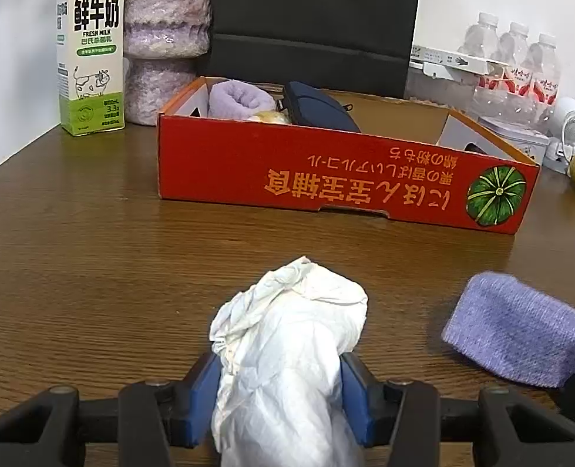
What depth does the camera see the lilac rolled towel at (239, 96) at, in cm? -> 50.7 cm
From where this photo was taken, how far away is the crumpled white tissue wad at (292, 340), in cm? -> 14.7 cm
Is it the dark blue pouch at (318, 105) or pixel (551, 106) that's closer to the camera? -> the dark blue pouch at (318, 105)
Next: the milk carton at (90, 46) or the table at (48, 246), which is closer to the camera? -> the table
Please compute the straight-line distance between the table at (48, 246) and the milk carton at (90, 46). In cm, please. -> 31.0 cm
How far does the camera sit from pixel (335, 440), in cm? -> 12.0 cm
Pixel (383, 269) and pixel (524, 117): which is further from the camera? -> pixel (524, 117)
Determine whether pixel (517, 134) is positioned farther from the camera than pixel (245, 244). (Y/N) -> Y
